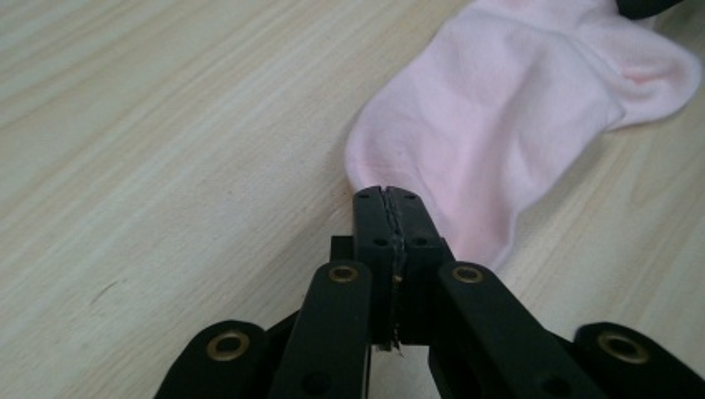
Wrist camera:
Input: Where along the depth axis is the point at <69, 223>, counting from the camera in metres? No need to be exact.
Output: 0.12
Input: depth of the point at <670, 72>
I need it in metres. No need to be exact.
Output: 0.15
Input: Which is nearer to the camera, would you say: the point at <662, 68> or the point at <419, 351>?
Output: point at <419, 351>
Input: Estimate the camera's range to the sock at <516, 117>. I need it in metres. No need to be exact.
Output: 0.13
